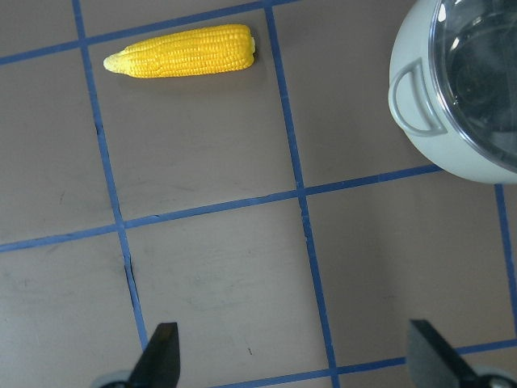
* **gripper opening for the corn at (208,50):** 0.05 m
* **the corn at (208,50) depth estimate:** 0.42 m
* **the corn at (208,50) measured length:** 0.18 m
